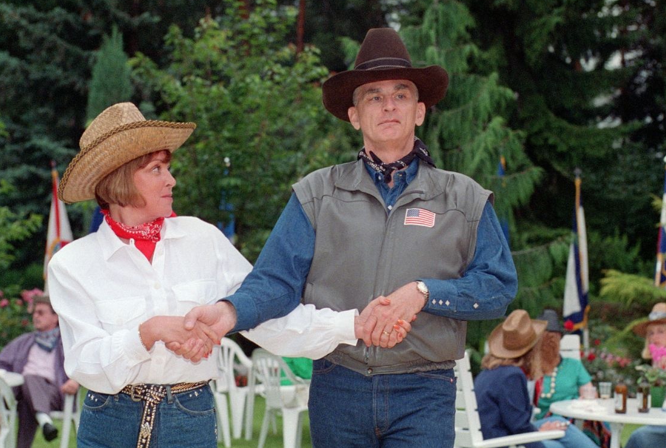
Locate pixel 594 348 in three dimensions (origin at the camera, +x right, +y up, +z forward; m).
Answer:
(3.18, -1.51, 11.93)

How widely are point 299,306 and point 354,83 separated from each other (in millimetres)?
794

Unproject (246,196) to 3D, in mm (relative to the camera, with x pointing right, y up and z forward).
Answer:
(-1172, 381, 13530)

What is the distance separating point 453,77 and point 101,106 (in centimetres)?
1066

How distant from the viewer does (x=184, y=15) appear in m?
24.7

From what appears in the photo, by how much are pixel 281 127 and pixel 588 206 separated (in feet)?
28.4

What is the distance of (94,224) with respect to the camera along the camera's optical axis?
3536 millimetres

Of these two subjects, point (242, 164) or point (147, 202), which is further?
point (242, 164)

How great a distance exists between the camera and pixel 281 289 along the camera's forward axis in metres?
3.14

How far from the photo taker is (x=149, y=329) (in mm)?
2845

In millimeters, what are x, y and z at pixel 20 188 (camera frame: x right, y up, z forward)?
(-7477, 853, 23887)

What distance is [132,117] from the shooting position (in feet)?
10.4

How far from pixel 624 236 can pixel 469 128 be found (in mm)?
6012

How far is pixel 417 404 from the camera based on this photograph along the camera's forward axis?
10.1 ft

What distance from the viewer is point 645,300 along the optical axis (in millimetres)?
13736

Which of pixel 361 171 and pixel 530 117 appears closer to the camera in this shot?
pixel 361 171

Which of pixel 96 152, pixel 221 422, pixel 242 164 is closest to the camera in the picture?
pixel 96 152

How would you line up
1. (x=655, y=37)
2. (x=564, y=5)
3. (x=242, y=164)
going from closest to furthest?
(x=242, y=164)
(x=564, y=5)
(x=655, y=37)

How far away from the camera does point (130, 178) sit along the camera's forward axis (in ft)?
10.2

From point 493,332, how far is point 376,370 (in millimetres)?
3378

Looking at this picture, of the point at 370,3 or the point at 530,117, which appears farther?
the point at 370,3

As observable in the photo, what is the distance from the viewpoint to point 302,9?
2428 centimetres

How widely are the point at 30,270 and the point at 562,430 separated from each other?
19.2m
